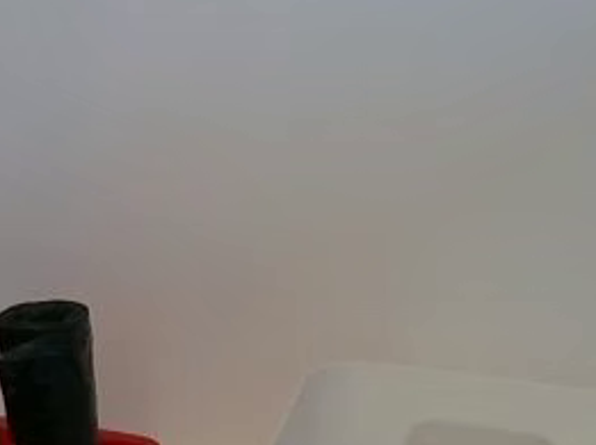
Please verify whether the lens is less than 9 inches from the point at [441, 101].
No
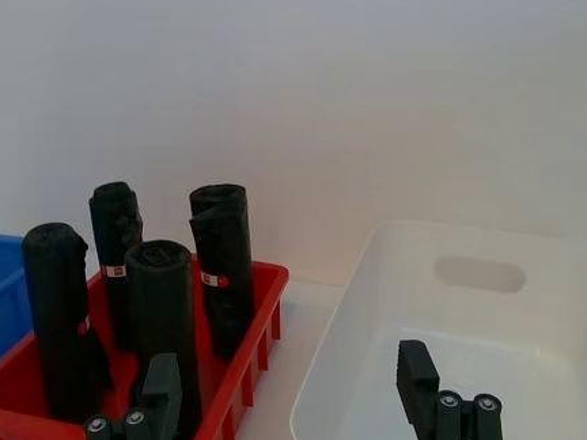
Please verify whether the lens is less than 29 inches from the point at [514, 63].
Yes
